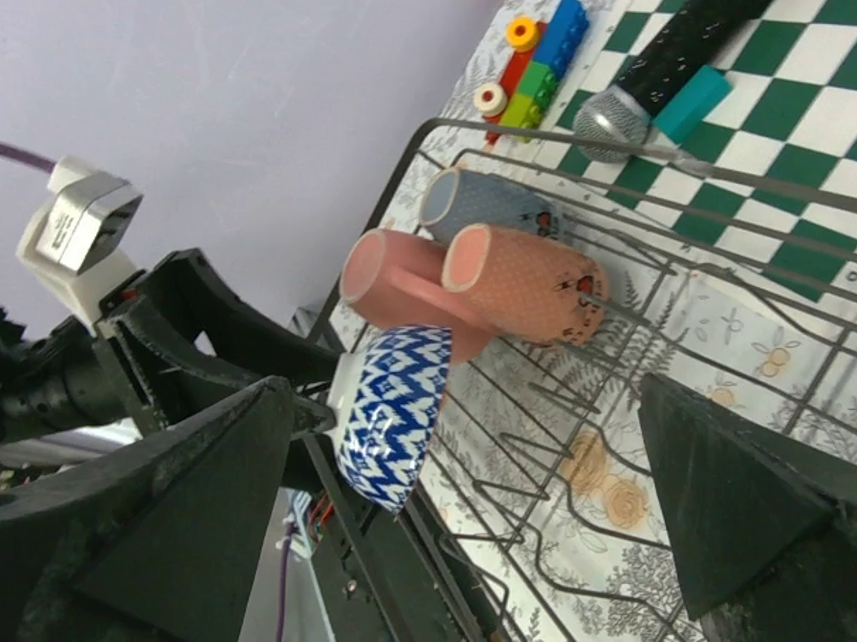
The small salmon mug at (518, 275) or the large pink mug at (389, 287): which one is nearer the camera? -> the small salmon mug
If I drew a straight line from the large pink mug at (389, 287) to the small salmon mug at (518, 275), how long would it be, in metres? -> around 0.103 metres
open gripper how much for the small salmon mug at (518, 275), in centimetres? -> around 5.9 centimetres
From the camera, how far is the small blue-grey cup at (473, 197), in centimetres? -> around 39.9 centimetres
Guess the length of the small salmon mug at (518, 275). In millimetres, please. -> around 101 millimetres
